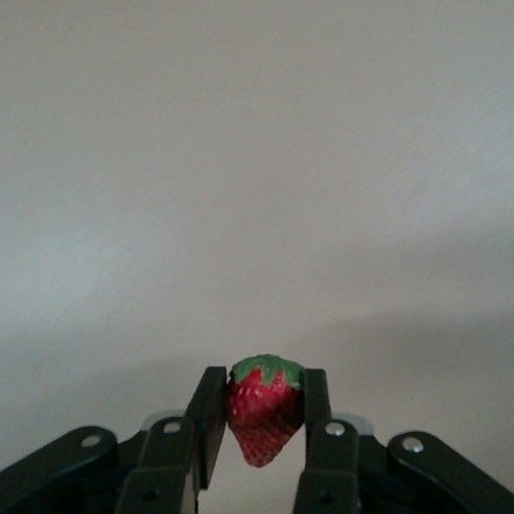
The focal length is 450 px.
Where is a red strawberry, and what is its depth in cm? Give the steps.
Position in the image: (263, 410)
Edges: (265, 355), (265, 464)
Size in pixels = 464 - 355 = 109 px
Physical size ≈ 3.7 cm
Distance = focal length × physical size / size in pixels = 450 × 3.7 / 109 = 15.3 cm
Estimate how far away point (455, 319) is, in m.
0.283
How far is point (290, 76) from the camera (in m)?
0.286
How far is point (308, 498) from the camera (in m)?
0.085
